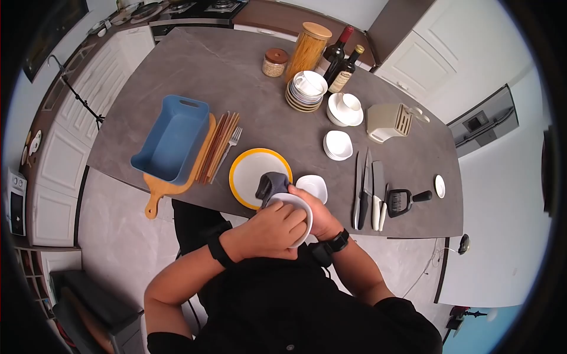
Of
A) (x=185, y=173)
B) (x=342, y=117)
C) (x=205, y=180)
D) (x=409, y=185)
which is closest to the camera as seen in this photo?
(x=185, y=173)

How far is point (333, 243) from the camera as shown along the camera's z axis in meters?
0.36

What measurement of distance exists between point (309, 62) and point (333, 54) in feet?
0.30

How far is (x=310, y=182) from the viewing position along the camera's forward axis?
1.750 ft

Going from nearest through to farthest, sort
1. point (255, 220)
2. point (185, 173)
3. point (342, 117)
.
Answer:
point (255, 220) < point (185, 173) < point (342, 117)

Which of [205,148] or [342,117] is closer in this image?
[205,148]

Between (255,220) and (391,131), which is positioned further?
(391,131)

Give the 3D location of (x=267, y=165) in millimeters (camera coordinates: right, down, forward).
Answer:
(-35, -14, 510)

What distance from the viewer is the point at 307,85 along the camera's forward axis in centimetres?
52.3

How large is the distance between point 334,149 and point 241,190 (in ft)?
1.06

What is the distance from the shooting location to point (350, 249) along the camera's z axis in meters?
0.36

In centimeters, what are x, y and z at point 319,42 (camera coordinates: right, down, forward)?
(12.6, -40.6, 46.1)

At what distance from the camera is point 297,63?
56.4 centimetres

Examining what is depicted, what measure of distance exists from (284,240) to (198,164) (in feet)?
1.14

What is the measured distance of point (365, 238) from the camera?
4.691ft

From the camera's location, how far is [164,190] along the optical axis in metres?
0.46

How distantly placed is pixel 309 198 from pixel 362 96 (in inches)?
28.14

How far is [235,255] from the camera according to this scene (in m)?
0.29

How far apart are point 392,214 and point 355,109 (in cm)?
42.4

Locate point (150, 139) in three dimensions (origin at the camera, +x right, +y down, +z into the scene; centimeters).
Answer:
(-37.9, -9.2, 42.6)

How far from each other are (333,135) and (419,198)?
38.3 cm

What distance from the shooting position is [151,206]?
431 mm
